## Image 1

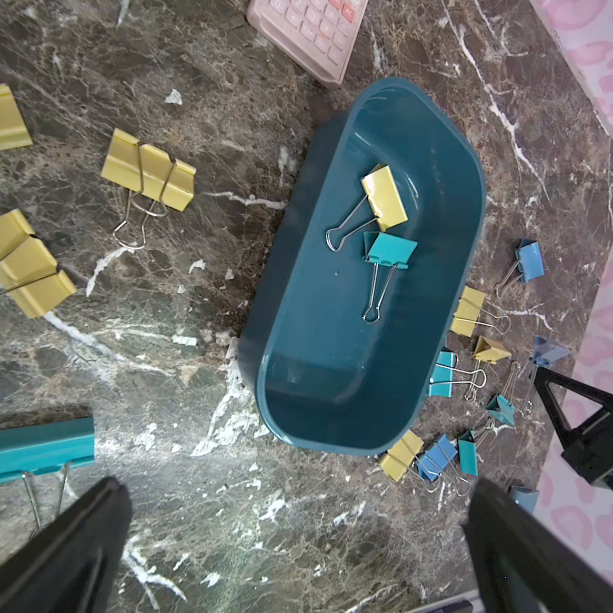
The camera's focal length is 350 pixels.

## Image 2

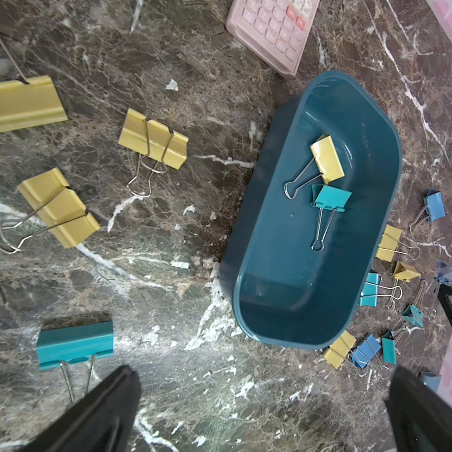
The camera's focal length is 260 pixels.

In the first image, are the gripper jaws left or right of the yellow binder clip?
right
